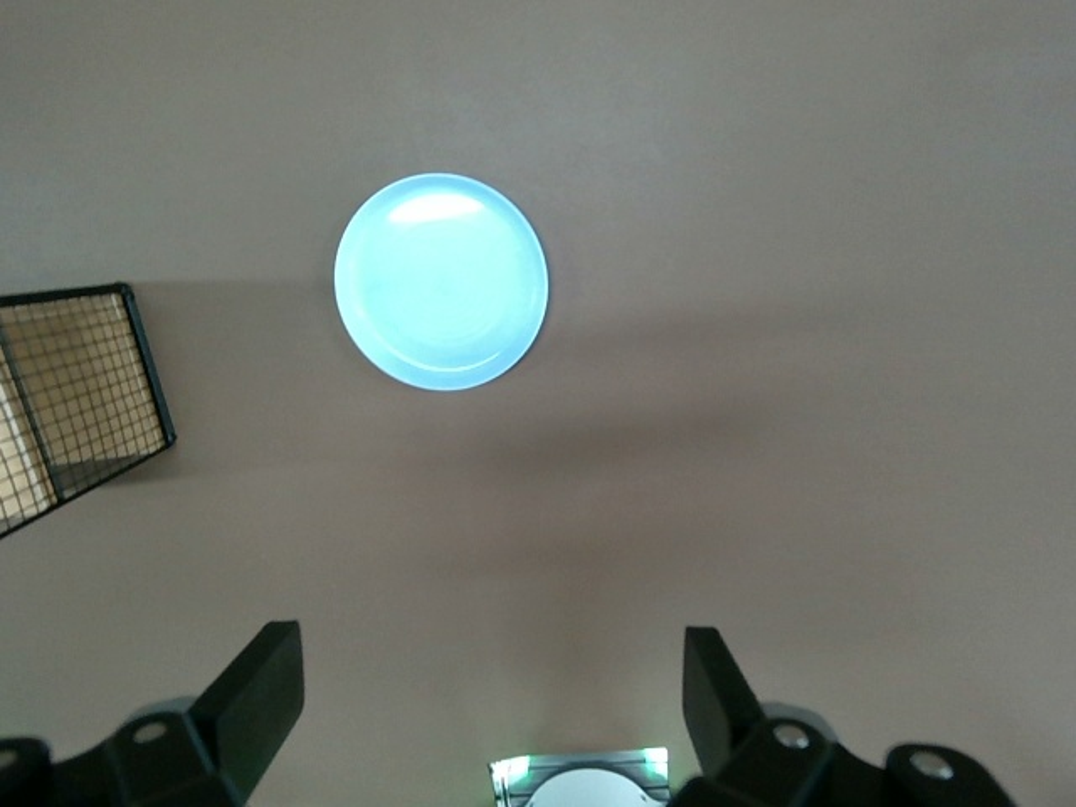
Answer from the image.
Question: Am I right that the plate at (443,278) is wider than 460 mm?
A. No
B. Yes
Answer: A

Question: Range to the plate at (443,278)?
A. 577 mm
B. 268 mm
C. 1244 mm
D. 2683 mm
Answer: A

